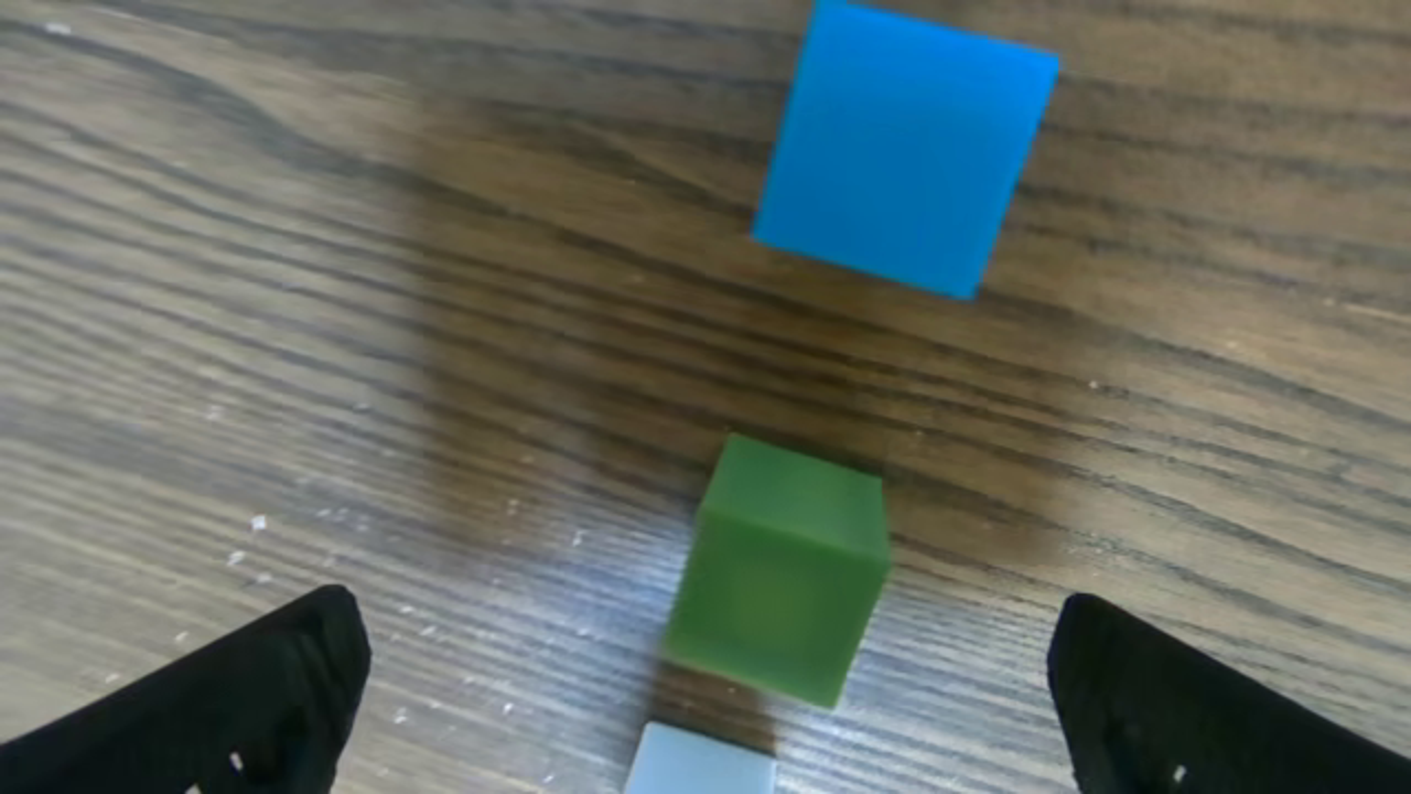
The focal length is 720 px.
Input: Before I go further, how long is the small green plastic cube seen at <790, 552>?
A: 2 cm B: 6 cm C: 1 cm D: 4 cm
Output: D: 4 cm
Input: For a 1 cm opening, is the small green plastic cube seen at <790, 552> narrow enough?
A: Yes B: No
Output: B: No
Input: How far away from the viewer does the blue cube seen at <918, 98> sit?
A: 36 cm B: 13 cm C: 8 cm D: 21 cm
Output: C: 8 cm
